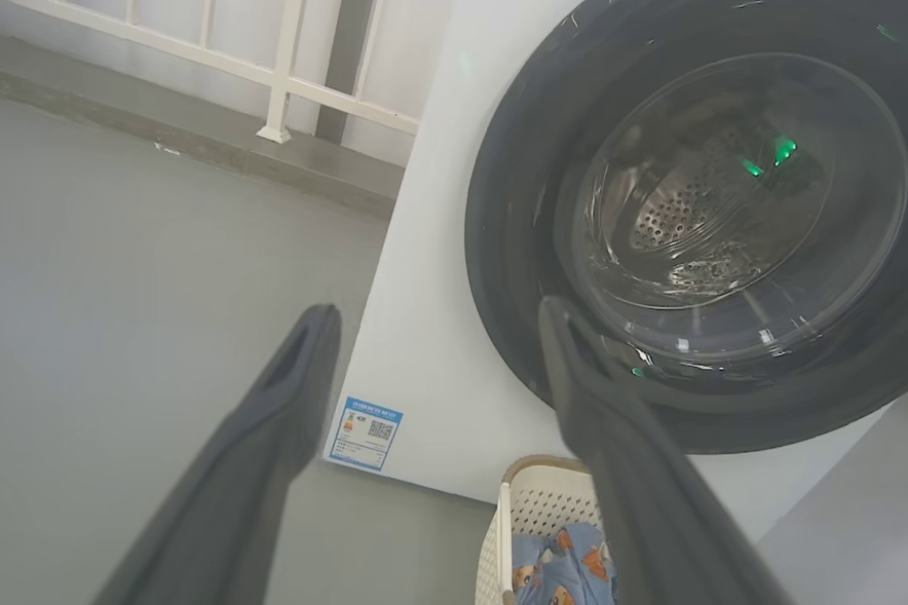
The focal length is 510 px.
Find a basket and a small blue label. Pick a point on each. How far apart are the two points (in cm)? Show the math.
Basket: at (547, 493), depth ≈ 61.0 cm
Small blue label: at (369, 421), depth ≈ 59.0 cm
Offset across the image ≈ 23.3 cm
Depth offset = 61.0 - 59.0 = 2.0 cm
Straight-line distance = √(offset across the image² + depth offset²) = √(23.3² + 2.0²) = 23.4 cm
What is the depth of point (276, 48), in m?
1.25
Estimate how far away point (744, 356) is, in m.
0.52
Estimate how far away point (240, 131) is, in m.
1.31
